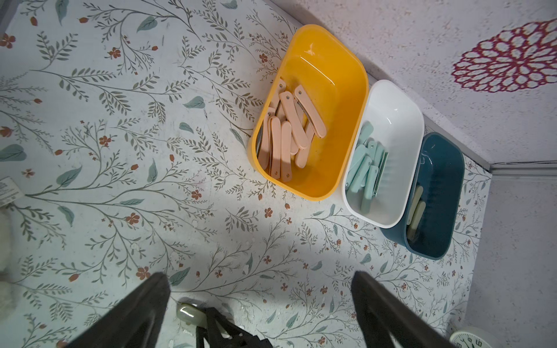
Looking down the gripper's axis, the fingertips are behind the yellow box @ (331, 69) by 34.7 centimetres.
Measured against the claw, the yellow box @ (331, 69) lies right.
